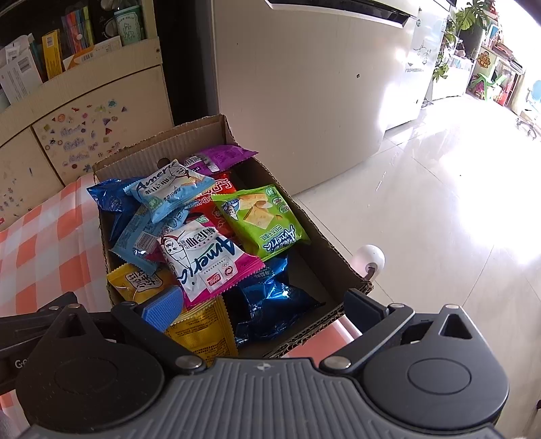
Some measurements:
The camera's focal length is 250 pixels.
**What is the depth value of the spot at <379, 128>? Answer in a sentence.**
The z-distance from the camera to the spot at <379, 128> is 0.708 m.

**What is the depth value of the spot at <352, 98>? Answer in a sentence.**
The z-distance from the camera to the spot at <352, 98> is 0.533 m.

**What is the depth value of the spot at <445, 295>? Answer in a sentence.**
The z-distance from the camera to the spot at <445, 295> is 0.555 m.

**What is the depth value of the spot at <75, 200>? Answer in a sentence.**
The z-distance from the camera to the spot at <75, 200> is 0.347 m.

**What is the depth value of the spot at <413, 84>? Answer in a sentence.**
The z-distance from the camera to the spot at <413, 84> is 0.812 m.

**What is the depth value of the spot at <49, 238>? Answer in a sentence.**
The z-distance from the camera to the spot at <49, 238> is 0.296 m.

